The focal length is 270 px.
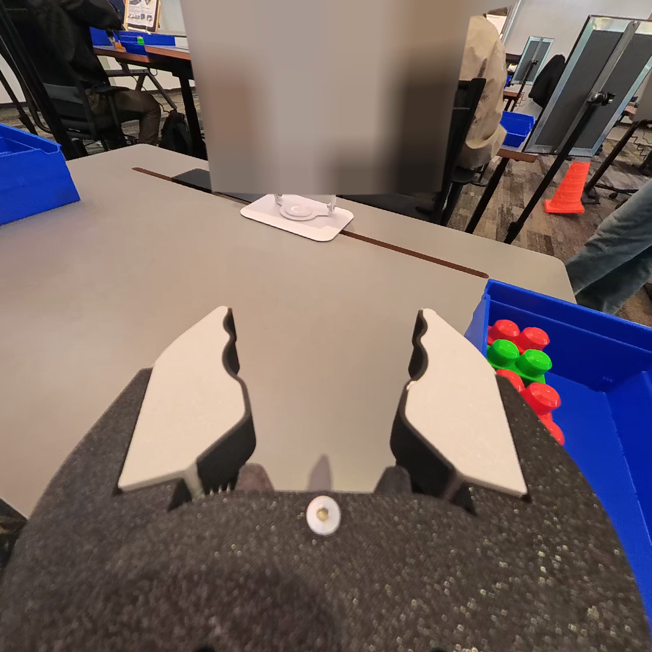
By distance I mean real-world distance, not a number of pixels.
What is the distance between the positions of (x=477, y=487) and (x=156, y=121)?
3039 millimetres

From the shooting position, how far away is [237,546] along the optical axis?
45 millimetres

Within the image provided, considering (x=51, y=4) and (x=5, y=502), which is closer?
(x=5, y=502)

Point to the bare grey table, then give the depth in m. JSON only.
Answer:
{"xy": [176, 268], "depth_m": 0.460}

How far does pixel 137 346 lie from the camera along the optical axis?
1.136ft

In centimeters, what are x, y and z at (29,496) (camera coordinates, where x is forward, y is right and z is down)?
(23.3, -25.2, 14.5)

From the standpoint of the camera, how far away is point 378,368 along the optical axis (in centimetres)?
35.7

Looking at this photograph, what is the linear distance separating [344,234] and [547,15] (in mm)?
6279

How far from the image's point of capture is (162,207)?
0.597 m

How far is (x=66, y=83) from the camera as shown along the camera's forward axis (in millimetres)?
1728

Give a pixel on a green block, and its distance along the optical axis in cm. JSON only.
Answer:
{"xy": [517, 358], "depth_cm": 30.2}

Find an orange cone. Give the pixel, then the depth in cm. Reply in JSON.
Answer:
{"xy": [568, 190], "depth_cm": 262.1}

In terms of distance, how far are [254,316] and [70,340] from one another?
0.739 feet

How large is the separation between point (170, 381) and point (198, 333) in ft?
0.081

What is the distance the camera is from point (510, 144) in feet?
4.511

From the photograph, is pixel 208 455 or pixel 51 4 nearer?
pixel 208 455

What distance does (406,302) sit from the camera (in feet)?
1.484

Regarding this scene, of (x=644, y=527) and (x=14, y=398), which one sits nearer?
(x=644, y=527)

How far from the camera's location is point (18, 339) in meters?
0.337

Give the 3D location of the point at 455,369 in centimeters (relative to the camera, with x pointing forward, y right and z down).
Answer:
(8.8, 4.2, 1.4)
